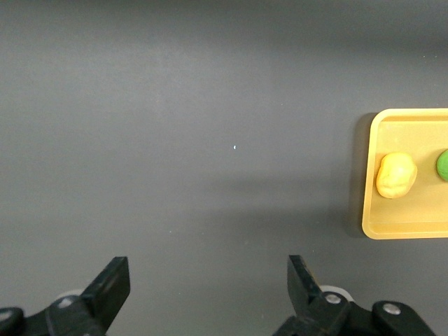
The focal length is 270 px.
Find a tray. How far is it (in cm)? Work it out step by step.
Location: (416, 132)
Edge pixels: (404, 109), (404, 238)
Size in the image = 238 − 109 = 129 px
Actual size ≈ 26.7 cm
Depth = focal length × actual size ÷ size in the image = 270 × 26.7 ÷ 129 = 55.9 cm
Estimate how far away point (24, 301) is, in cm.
58.5
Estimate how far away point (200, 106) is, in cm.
52.2
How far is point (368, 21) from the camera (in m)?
0.504
